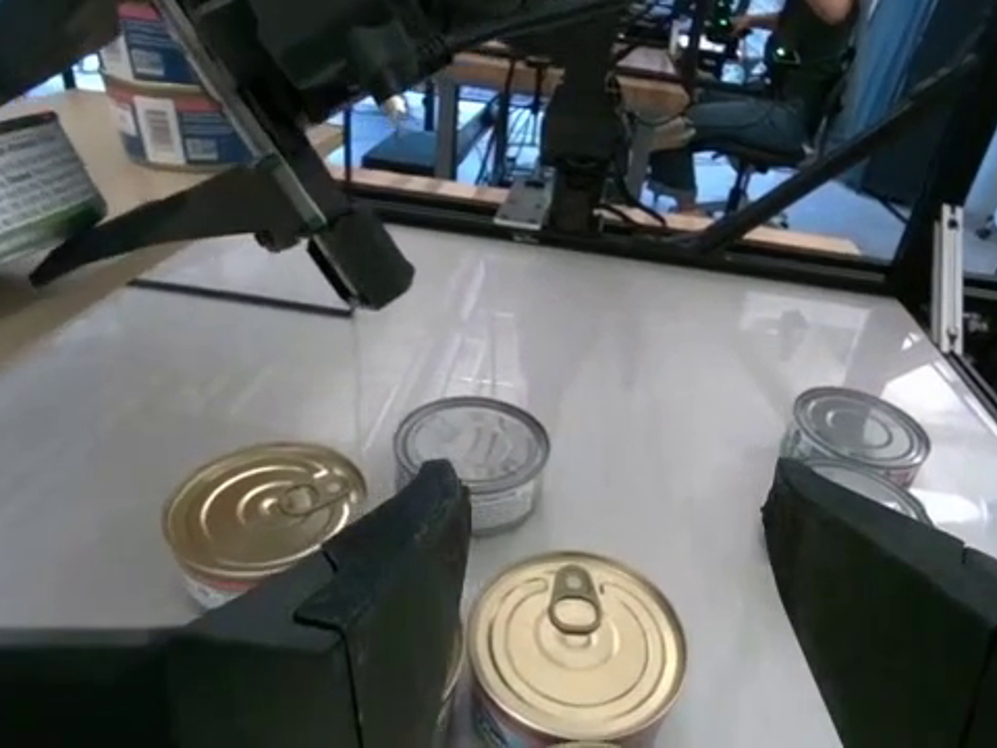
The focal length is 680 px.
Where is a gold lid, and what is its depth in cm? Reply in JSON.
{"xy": [576, 653], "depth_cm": 25.9}
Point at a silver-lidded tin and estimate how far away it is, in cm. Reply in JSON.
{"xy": [852, 429], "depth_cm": 42.9}
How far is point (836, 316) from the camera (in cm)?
66.2
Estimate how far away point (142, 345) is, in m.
0.48
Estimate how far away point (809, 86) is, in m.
2.14
